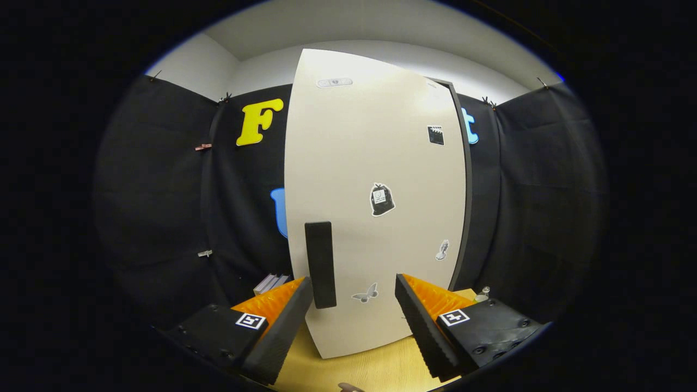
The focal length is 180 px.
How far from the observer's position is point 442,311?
7.7cm

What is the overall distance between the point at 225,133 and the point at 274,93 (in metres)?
0.40

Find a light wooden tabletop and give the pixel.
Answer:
(370, 370)

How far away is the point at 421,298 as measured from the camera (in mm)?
99

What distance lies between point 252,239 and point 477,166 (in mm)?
1273

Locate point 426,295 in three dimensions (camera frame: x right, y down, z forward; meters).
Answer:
(0.051, 0.074, 0.100)

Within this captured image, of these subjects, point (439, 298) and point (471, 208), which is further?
point (471, 208)

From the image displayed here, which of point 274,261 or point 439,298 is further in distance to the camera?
point 274,261

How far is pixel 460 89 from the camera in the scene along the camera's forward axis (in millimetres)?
717

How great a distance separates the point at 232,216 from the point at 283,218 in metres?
0.32

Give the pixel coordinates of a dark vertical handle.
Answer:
[320, 264]

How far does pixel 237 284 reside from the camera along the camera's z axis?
84.2 cm

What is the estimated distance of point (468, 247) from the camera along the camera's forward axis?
0.81m

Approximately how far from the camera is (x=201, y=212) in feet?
2.47

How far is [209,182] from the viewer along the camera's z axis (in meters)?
0.80

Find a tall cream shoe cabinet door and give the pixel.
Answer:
(375,201)

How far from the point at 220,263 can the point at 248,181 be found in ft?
2.04

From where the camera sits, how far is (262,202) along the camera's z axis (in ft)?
2.72

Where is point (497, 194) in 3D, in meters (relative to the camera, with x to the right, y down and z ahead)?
(0.796, -0.057, 0.738)
